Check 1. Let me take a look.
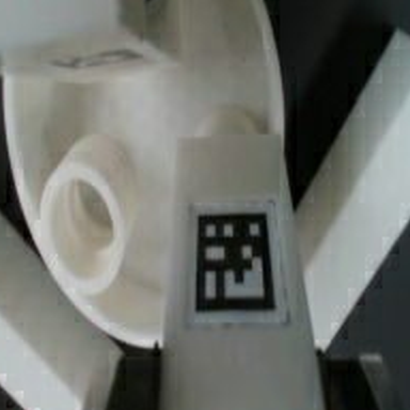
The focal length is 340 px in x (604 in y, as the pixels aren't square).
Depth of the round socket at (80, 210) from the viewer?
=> roughly 153 millimetres
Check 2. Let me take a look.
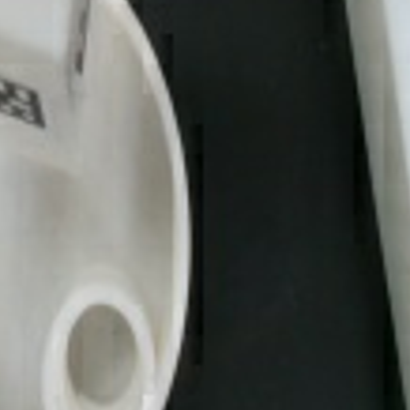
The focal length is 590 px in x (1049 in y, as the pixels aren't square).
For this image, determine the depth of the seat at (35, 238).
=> roughly 191 millimetres
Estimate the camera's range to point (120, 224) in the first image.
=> roughly 137 millimetres
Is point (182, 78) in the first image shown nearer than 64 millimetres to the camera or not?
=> no
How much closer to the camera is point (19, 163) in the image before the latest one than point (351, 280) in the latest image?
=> 65 millimetres
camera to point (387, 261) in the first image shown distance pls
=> roughly 155 millimetres
